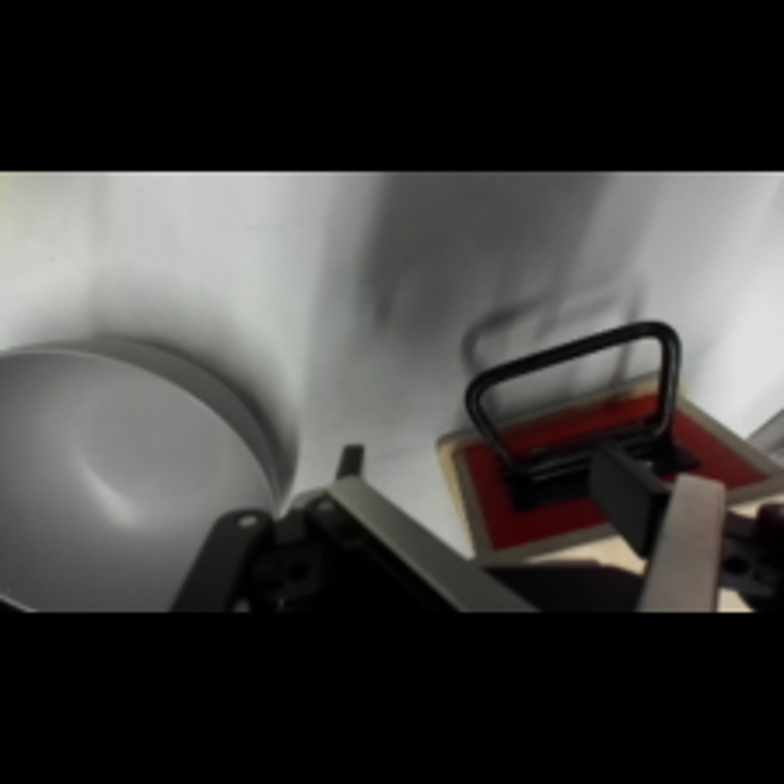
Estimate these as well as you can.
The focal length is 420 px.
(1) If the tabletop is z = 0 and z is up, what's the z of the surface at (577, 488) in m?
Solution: 0.069
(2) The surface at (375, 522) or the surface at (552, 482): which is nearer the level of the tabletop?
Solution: surface at (552, 482)
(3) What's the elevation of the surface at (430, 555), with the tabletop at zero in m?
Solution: 0.175
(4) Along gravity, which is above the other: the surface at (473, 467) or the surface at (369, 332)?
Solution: surface at (473, 467)
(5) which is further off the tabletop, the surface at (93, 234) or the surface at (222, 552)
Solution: surface at (222, 552)
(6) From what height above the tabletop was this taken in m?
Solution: 0.237
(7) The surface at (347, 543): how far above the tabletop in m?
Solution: 0.165
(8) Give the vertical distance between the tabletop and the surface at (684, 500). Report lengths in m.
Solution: 0.160
